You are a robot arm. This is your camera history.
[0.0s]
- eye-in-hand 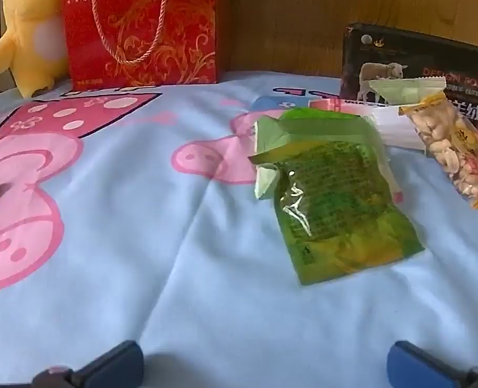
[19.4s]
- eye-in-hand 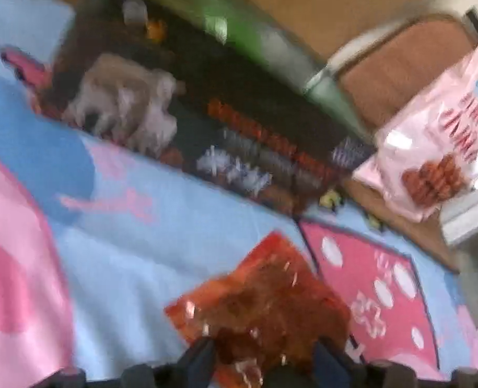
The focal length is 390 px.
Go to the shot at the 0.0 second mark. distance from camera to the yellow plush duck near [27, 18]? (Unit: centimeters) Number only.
44.0
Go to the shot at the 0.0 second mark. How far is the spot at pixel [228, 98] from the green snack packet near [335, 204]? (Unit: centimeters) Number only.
24.0
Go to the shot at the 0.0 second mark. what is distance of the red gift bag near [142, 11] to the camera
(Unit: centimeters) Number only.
43.3
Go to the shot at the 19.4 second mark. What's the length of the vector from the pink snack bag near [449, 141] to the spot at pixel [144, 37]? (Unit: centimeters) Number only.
35.8
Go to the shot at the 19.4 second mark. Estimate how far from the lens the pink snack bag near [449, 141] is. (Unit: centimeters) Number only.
39.1
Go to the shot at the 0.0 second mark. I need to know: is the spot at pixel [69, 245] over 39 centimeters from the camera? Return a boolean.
False
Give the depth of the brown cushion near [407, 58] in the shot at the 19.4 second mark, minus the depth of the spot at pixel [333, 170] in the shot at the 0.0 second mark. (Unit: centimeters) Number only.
19.8
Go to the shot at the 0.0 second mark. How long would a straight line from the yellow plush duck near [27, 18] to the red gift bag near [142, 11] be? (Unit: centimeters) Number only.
17.3
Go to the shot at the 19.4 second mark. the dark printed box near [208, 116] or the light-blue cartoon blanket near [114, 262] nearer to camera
light-blue cartoon blanket
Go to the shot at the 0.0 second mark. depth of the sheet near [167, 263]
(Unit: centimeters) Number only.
18.5
